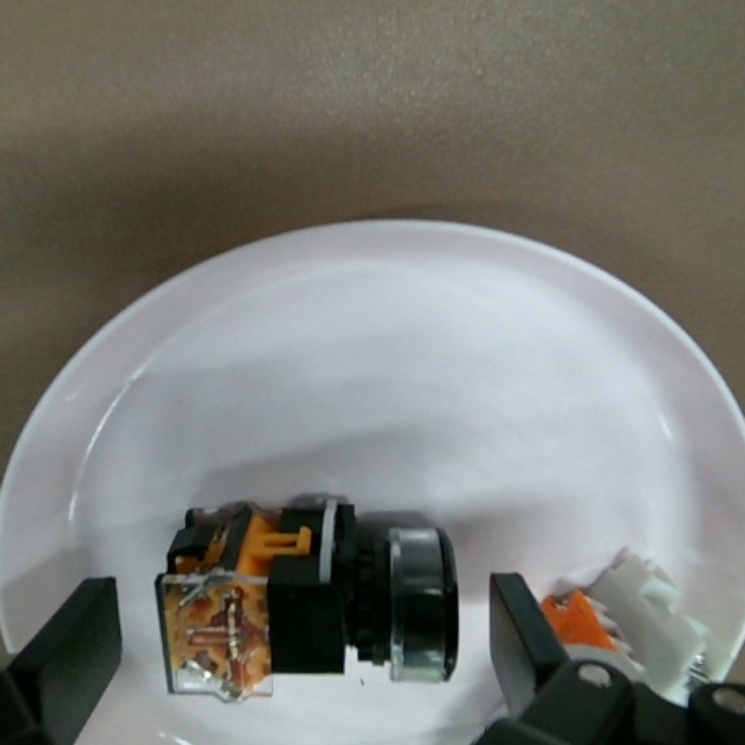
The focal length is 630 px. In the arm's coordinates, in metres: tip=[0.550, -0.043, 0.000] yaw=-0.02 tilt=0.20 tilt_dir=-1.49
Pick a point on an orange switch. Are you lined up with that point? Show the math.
Orange switch: at (309, 602)
Where the gripper would land: (303, 586)
Offset right in the picture ≈ 0.002 m
Offset up in the picture ≈ 0.014 m (as if seen from straight overhead; perspective puts the point's pixel below the landing spot)
Picture right, in the arm's axes = (cos(yaw), sin(yaw)) = (cos(-0.02), sin(-0.02)) = (1.000, -0.020)
Picture up, in the arm's axes = (-sin(yaw), cos(yaw)) = (0.020, 1.000)
Move = offset right × picture right + offset up × picture up = 0.002 × (1.000, -0.020) + 0.014 × (0.020, 1.000) = (0.002, 0.014) m
Target = tip + move = (0.550, -0.043) + (0.002, 0.014) = (0.552, -0.029) m
Length of the move = √(0.002² + 0.014²) = 0.014 m
Lined up (within 0.02 m)? 0.014 < 0.02, so yes
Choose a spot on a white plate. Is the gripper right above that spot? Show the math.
White plate: at (374, 371)
Where the gripper would land: (303, 586)
Offset right in the picture ≈ 0.018 m
Offset up in the picture ≈ 0.057 m
Picture right, in the arm's axes = (cos(yaw), sin(yaw)) = (cos(-0.02), sin(-0.02)) = (1.000, -0.020)
Picture up, in the arm's axes = (-sin(yaw), cos(yaw)) = (0.020, 1.000)
Move = offset right × picture right + offset up × picture up = 0.018 × (1.000, -0.020) + 0.057 × (0.020, 1.000) = (0.019, 0.057) m
Target = tip + move = (0.550, -0.043) + (0.019, 0.057) = (0.569, 0.014) m
Length of the move = √(0.019² + 0.057²) = 0.060 m
Lined up (within 0.02 m)? 0.060 ≥ 0.02, so no
